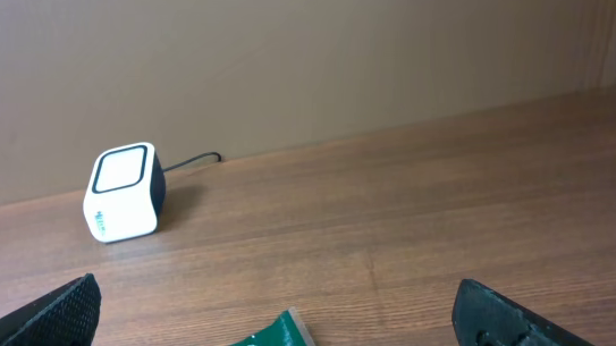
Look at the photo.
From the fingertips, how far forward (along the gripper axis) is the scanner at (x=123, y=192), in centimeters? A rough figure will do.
Approximately 33 centimeters.
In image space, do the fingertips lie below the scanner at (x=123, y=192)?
Yes.
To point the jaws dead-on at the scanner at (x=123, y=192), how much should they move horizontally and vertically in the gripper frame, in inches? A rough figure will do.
It's 8 inches left and 6 inches down.
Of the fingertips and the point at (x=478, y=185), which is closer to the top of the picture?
The point at (x=478, y=185) is nearer the top of the picture than the fingertips.
